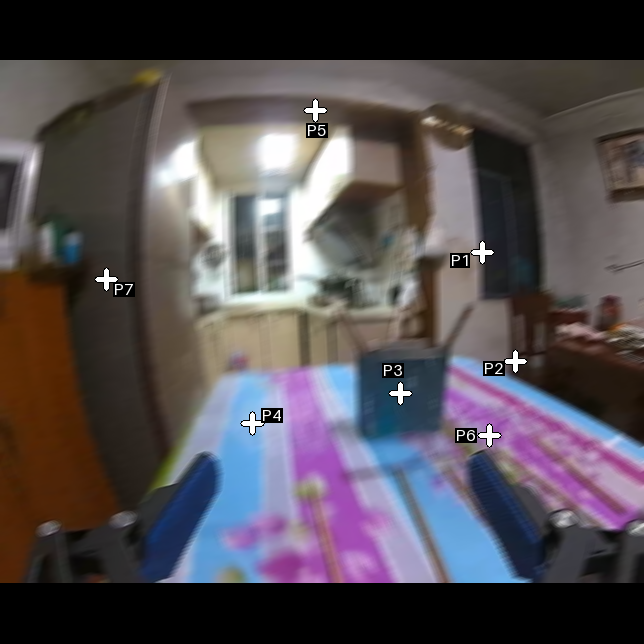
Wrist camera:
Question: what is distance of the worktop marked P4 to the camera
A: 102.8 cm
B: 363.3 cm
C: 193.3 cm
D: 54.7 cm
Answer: D: 54.7 cm

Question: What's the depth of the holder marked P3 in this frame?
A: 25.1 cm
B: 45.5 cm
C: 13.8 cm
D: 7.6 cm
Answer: B: 45.5 cm

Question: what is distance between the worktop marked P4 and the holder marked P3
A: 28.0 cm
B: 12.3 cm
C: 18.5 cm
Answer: A: 28.0 cm

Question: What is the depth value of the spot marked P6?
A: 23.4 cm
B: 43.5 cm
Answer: B: 43.5 cm

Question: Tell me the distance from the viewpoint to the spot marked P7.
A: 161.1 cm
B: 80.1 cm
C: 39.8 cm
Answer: B: 80.1 cm

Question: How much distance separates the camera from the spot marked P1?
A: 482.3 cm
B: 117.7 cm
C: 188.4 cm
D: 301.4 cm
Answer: C: 188.4 cm

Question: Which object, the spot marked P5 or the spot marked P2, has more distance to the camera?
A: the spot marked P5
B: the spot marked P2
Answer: B: the spot marked P2

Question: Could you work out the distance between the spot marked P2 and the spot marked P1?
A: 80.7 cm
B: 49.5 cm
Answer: A: 80.7 cm

